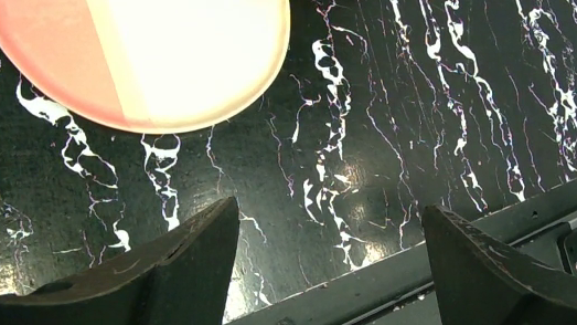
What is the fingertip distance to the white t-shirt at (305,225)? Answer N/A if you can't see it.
N/A
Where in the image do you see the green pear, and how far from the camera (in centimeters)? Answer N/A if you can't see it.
N/A
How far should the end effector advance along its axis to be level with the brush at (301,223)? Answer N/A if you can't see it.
N/A
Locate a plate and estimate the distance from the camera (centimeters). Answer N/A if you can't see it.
(152,7), 31.8 cm
